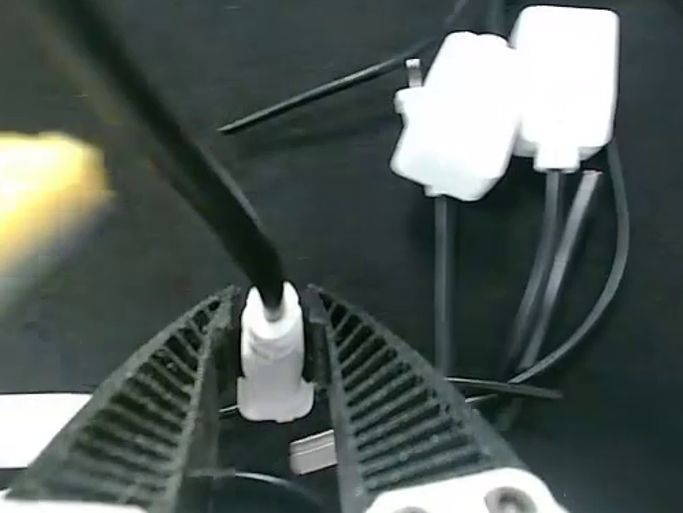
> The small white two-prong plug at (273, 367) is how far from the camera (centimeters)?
12.2 centimeters
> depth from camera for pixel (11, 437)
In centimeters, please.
20.8 centimeters
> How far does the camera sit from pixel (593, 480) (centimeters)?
19.9 centimeters
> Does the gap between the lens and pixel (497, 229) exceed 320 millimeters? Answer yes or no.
no
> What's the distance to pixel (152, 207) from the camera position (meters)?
0.224 meters
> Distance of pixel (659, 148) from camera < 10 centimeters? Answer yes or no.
no
